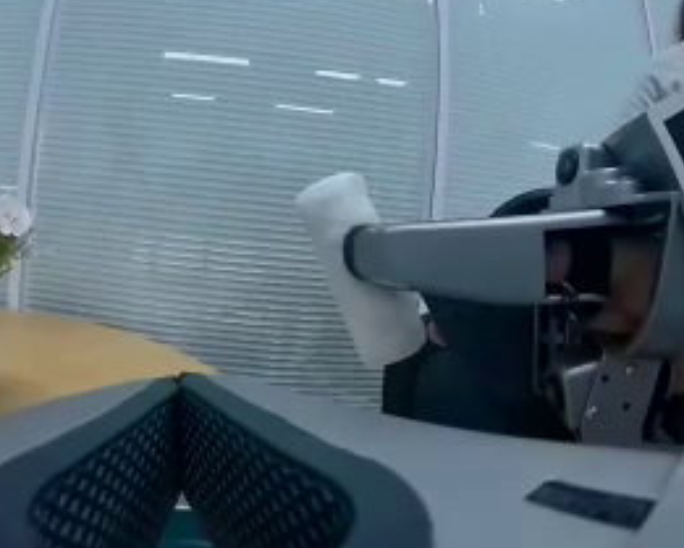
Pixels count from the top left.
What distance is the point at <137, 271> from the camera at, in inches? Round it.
About 36in from the camera.
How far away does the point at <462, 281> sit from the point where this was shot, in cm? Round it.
Maybe 16cm.
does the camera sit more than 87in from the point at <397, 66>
No
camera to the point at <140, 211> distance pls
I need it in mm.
About 892mm from the camera.
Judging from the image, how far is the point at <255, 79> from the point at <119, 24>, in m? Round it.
Close to 0.40m.
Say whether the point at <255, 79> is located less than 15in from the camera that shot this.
No
